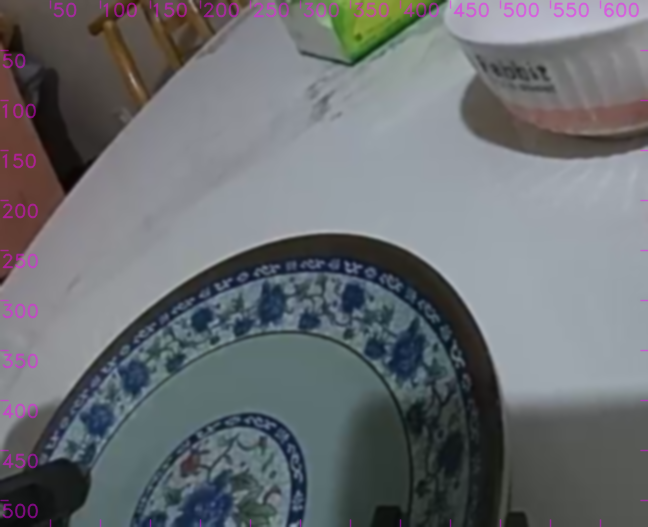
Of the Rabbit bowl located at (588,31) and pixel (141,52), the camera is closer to the Rabbit bowl located at (588,31).
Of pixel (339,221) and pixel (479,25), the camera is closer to pixel (479,25).
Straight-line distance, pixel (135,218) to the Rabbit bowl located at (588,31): 35.2 cm.
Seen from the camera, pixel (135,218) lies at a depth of 44.2 cm.
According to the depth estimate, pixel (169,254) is 36.3 cm from the camera.
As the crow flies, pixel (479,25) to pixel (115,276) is 27.5 cm.
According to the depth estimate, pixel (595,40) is 16.7 cm from the camera.
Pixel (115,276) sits 39.5 cm from the camera.
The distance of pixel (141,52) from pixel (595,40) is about 171.5 cm.
